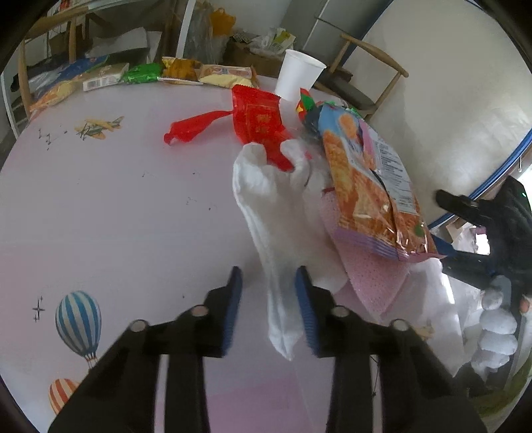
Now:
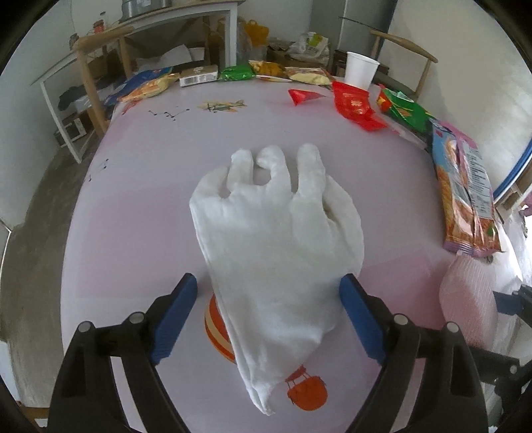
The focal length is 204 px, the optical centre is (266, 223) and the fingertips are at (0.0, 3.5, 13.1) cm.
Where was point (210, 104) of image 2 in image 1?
[88, 124]
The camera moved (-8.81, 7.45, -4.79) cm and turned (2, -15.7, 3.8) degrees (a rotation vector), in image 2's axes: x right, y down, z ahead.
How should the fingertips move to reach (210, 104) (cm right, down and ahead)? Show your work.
In image 1: (88, 124)
Lens distortion: too large to triangulate
Depth ≈ 25.3 cm
Right of the camera ≈ -8.1 cm
Down from the camera ≈ -17.3 cm
Offset = (right, down, depth) - fingertips = (-8.1, -17.3, 25.3) - (0.0, 3.5, 13.1) = (-8.1, -20.8, 12.2) cm
Between the fingers? no
